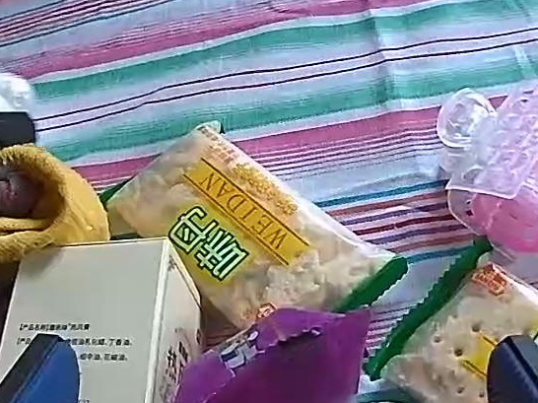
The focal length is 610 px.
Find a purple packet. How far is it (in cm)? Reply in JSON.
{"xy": [276, 369], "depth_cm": 14.4}
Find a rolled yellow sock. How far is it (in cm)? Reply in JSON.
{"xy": [18, 204], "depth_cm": 19.0}
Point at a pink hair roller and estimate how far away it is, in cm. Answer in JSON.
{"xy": [522, 163], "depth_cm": 19.8}
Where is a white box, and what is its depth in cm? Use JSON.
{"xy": [99, 390], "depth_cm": 15.2}
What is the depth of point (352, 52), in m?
0.289
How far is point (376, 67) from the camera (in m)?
0.280
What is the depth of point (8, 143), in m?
0.240
